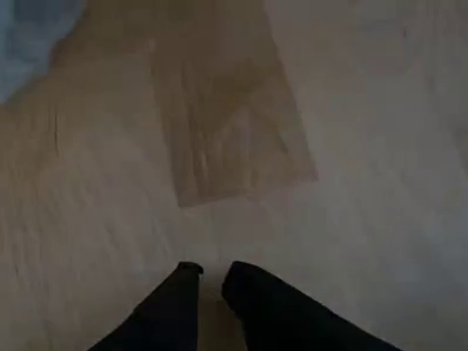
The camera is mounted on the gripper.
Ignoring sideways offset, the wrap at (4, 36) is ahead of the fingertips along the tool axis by 4 centimetres.
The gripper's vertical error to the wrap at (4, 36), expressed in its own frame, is 7 centimetres up.
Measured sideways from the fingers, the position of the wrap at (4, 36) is 7 centimetres left.
